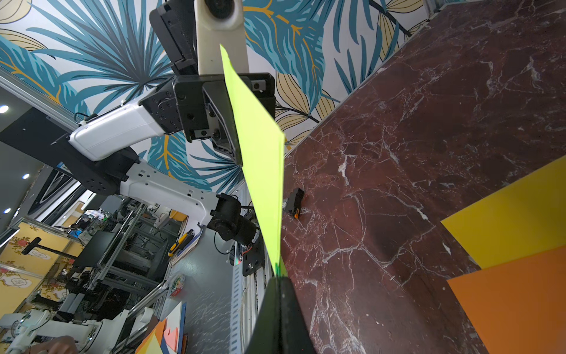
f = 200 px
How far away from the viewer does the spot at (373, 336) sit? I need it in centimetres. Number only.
26.8
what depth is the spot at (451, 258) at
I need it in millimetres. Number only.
254
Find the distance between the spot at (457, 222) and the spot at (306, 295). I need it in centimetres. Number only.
26.1
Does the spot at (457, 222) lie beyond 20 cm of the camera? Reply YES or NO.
YES
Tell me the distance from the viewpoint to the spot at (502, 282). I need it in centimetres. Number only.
21.5
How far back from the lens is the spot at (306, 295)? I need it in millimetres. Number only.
368
